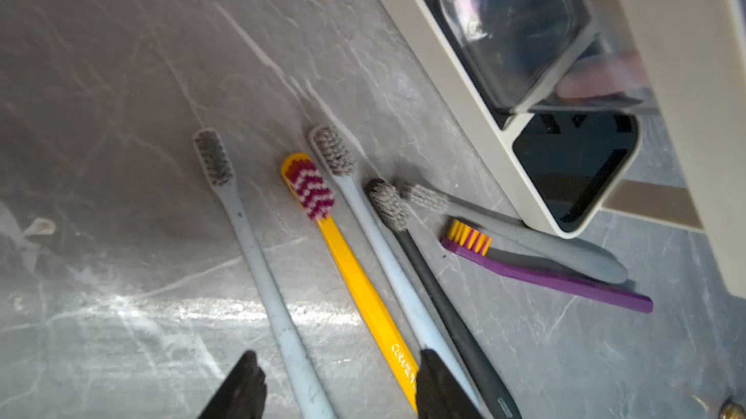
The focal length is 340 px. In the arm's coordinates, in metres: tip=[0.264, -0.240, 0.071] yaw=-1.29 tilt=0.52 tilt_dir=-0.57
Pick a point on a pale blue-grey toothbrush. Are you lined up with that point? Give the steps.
Pale blue-grey toothbrush: pixel (265, 278)
Going straight down, the gripper lands at: (289, 283)
Error right in the picture ≈ -0.009 m
Error up in the picture ≈ 0.004 m
Picture right, in the arm's axes = (cos(yaw), sin(yaw)) = (cos(-1.29), sin(-1.29)) = (0.277, -0.961)
Picture up, in the arm's axes = (-sin(yaw), cos(yaw)) = (0.961, 0.277)
Move = error right × picture right + error up × picture up = -0.009 × (0.277, -0.961) + 0.004 × (0.961, 0.277) = (0.001, 0.010) m
Goal = tip + move = (0.264, -0.240) + (0.001, 0.010) = (0.265, -0.230) m
Distance to move = √(0.001² + 0.010²) = 0.010 m
Lined up (within 0.02 m)? 0.010 < 0.02, so yes
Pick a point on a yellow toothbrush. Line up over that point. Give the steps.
Yellow toothbrush: pixel (355, 287)
Going straight down, the gripper lands at: (289, 283)
Error right in the picture ≈ 0.029 m
Error up in the picture ≈ -0.004 m
Picture right, in the arm's axes = (cos(yaw), sin(yaw)) = (cos(-1.29), sin(-1.29)) = (0.277, -0.961)
Picture up, in the arm's axes = (-sin(yaw), cos(yaw)) = (0.961, 0.277)
Move = error right × picture right + error up × picture up = 0.029 × (0.277, -0.961) + (-0.004) × (0.961, 0.277) = (0.004, -0.029) m
Goal = tip + move = (0.264, -0.240) + (0.004, -0.029) = (0.268, -0.269) m
Distance to move = √(0.004² + (-0.029)²) = 0.029 m
Lined up before moving (within 0.02 m)? 0.029 ≥ 0.02, so no
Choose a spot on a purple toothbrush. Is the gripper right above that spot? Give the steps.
Purple toothbrush: pixel (562, 279)
Going straight down, the gripper lands at: (289, 283)
Error right in the picture ≈ 0.158 m
Error up in the picture ≈ -0.021 m
Picture right, in the arm's axes = (cos(yaw), sin(yaw)) = (cos(-1.29), sin(-1.29)) = (0.277, -0.961)
Picture up, in the arm's axes = (-sin(yaw), cos(yaw)) = (0.961, 0.277)
Move = error right × picture right + error up × picture up = 0.158 × (0.277, -0.961) + (-0.021) × (0.961, 0.277) = (0.024, -0.158) m
Goal = tip + move = (0.264, -0.240) + (0.024, -0.158) = (0.288, -0.398) m
Distance to move = √(0.024² + (-0.158)²) = 0.160 m
Lined up (within 0.02 m)? 0.160 ≥ 0.02, so no
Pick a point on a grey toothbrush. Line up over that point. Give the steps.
Grey toothbrush: pixel (553, 245)
Going straight down, the gripper lands at: (289, 283)
Error right in the picture ≈ 0.152 m
Error up in the picture ≈ -0.001 m
Picture right, in the arm's axes = (cos(yaw), sin(yaw)) = (cos(-1.29), sin(-1.29)) = (0.277, -0.961)
Picture up, in the arm's axes = (-sin(yaw), cos(yaw)) = (0.961, 0.277)
Move = error right × picture right + error up × picture up = 0.152 × (0.277, -0.961) + (-0.001) × (0.961, 0.277) = (0.041, -0.146) m
Goal = tip + move = (0.264, -0.240) + (0.041, -0.146) = (0.305, -0.386) m
Distance to move = √(0.041² + (-0.146)²) = 0.152 m
Lined up before moving (within 0.02 m)? 0.152 ≥ 0.02, so no
